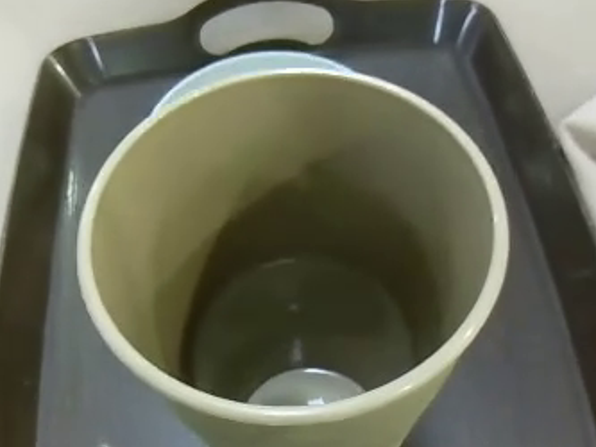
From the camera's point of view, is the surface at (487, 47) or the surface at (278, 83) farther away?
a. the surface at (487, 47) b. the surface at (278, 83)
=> a
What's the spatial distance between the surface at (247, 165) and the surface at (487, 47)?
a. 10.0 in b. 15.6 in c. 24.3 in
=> a
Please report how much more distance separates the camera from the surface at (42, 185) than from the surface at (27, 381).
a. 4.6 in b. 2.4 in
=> b
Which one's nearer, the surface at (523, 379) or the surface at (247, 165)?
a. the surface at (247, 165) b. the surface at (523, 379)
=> a
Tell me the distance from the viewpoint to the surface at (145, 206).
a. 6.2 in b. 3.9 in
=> a
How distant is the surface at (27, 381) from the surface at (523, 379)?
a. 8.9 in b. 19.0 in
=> a
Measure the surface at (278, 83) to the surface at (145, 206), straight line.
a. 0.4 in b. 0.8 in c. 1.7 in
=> c
